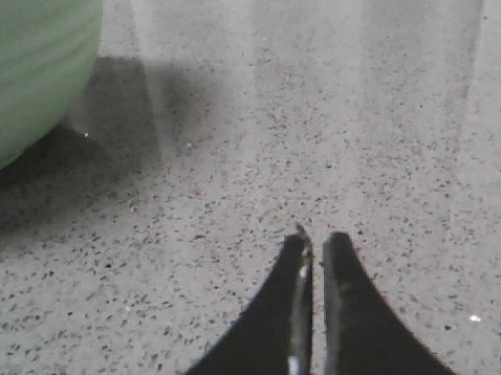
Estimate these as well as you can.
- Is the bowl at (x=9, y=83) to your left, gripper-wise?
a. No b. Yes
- b
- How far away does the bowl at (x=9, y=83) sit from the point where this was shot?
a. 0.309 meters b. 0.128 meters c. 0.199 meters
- c
